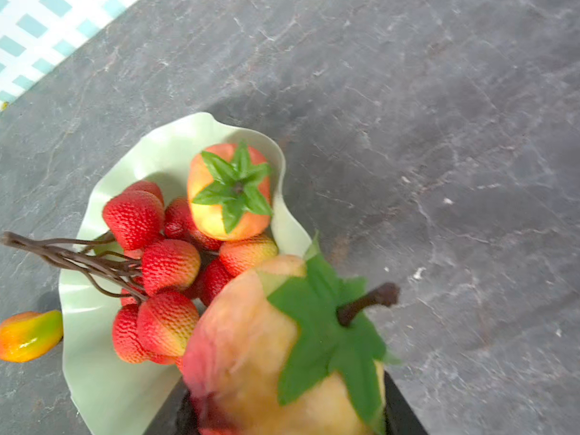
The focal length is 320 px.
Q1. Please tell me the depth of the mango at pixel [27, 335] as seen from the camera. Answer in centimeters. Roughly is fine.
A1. Approximately 32 centimeters.

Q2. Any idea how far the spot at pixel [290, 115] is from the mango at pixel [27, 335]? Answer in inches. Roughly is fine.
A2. roughly 13 inches

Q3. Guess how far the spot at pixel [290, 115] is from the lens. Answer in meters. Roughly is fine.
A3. 0.27 meters.

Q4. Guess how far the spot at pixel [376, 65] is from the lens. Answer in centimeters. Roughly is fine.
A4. Approximately 25 centimeters.

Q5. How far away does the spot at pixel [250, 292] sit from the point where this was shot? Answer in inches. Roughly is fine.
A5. Maybe 3 inches.

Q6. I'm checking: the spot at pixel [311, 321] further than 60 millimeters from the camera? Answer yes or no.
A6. Yes

